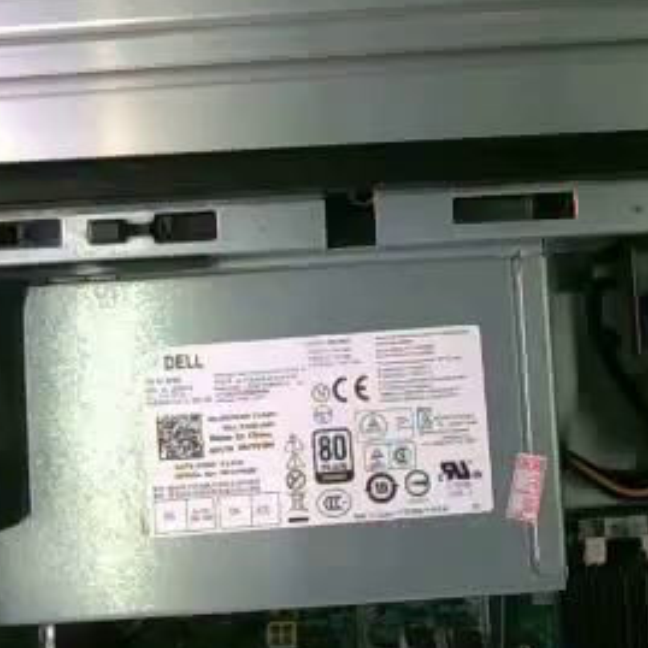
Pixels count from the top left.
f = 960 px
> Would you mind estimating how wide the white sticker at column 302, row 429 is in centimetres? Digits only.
4.2
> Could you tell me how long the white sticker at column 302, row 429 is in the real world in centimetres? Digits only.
7.7
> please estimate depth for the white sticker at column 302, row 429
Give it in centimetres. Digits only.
21.5
